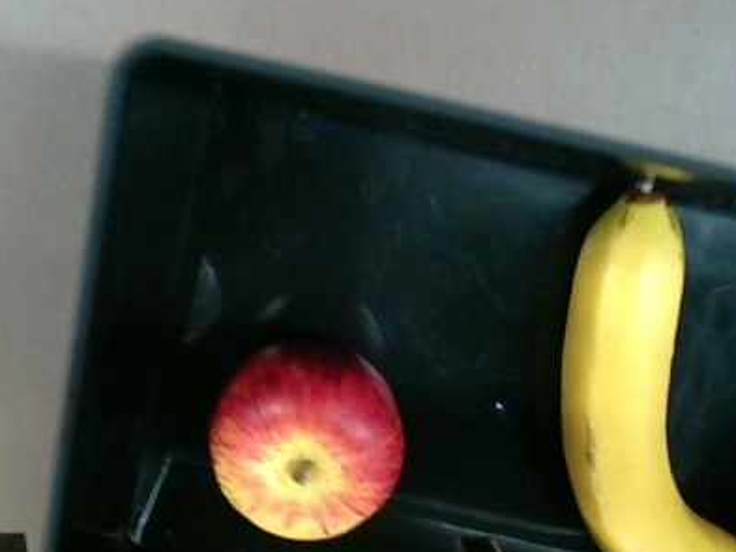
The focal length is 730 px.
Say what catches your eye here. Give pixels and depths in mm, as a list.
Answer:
- red apple (308, 442): 254 mm

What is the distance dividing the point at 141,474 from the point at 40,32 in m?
0.20

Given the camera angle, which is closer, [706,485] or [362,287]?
[362,287]

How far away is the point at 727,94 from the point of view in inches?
11.61

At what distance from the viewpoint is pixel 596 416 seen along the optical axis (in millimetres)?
285

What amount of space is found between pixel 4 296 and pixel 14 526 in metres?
0.12

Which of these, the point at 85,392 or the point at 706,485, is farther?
the point at 706,485

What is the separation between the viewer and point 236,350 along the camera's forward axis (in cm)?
31.5

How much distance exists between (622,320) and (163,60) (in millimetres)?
184

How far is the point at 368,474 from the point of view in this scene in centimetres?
25.8

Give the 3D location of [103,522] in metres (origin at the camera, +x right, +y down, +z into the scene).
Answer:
(-0.106, 0.100, 0.279)

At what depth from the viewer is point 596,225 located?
0.29 metres

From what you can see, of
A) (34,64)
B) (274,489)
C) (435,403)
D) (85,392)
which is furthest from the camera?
(435,403)

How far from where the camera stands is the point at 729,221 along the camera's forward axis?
0.31 metres

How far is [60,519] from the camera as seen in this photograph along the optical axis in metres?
0.22

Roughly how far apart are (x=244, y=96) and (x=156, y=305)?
0.298 feet

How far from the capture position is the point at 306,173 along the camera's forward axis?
0.974 ft

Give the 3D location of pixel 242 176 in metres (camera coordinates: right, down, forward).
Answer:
(-0.052, -0.041, 0.296)
